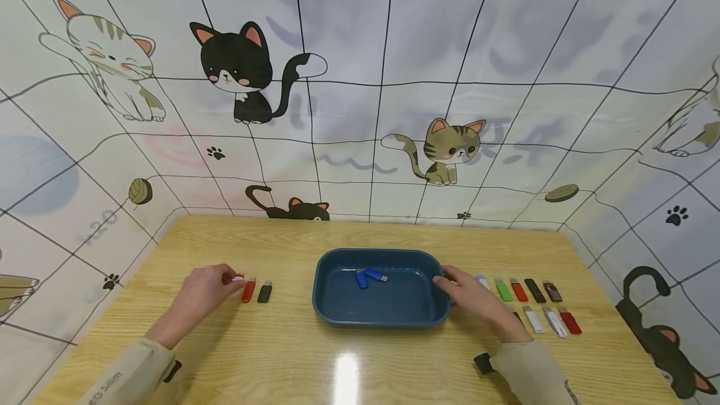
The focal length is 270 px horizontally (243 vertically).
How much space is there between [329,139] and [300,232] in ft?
0.939

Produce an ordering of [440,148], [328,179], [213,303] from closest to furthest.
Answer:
[213,303] → [440,148] → [328,179]

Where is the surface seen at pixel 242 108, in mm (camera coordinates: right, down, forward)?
(-195, -181, 460)

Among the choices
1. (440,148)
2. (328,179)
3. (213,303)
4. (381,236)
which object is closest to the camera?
(213,303)

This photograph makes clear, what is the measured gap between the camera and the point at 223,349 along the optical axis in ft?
1.517

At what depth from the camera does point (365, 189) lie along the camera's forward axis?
0.609 metres

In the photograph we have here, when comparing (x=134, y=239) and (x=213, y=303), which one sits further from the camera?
(x=134, y=239)

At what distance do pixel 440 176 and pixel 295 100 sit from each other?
0.331m

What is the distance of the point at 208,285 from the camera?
0.427 meters

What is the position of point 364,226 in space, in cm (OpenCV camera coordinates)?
(2.3, 6.5, 68.7)

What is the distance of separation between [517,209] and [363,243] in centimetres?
37.3

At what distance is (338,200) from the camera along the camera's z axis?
25.19 inches

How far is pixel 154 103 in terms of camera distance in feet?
1.488

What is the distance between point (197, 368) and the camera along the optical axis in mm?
444

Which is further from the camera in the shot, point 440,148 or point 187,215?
point 187,215

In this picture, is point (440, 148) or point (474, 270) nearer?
point (440, 148)

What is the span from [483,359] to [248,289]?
0.441 metres

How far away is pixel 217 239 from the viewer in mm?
641

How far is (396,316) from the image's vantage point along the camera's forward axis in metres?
0.499

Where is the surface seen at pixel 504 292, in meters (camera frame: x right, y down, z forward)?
(0.300, 0.201, 0.540)

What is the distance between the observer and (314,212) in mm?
677

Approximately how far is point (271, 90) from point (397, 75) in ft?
0.665

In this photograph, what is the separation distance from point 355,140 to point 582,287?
575mm
